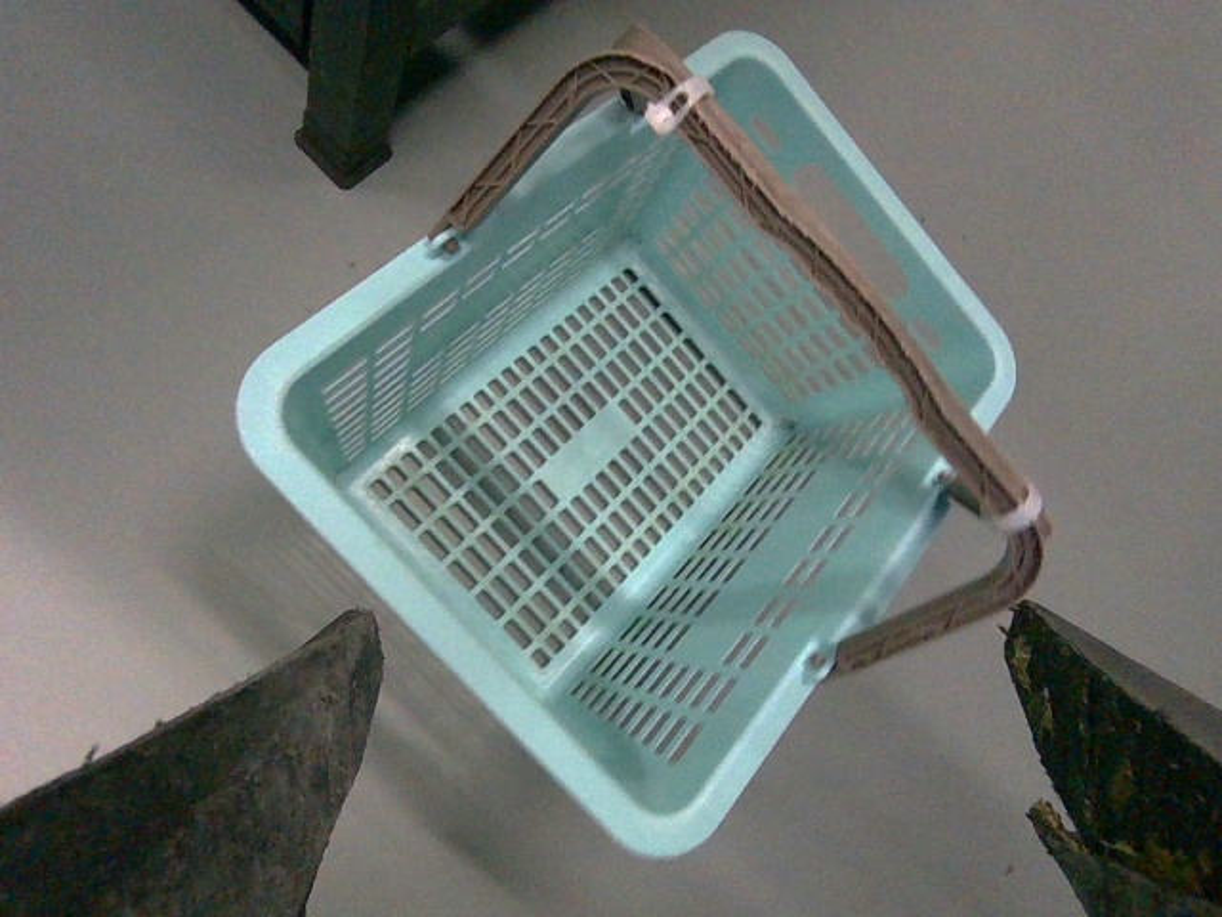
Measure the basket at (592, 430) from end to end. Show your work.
Real size ≈ 27.1 cm
Opposite edges: (478, 214), (883, 657)
Apparent size = √((883 - 478)² + (657 - 214)²) = 600 px
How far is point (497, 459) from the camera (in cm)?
52.3
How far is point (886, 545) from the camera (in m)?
0.409
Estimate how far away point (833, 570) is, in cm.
42.2
